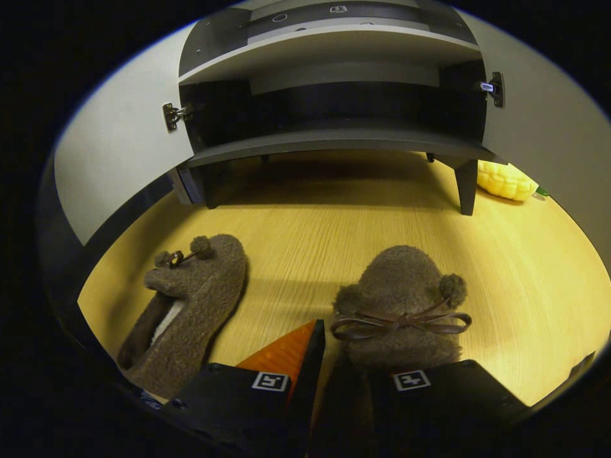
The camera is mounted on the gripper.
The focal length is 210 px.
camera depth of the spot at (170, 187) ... 559 millimeters
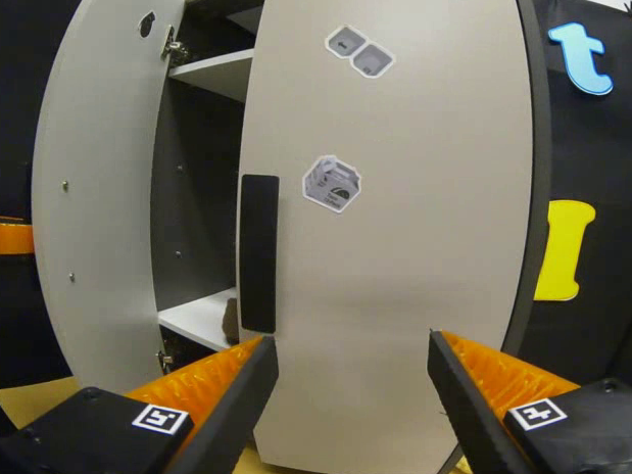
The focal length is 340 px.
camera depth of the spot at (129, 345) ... 434 millimeters
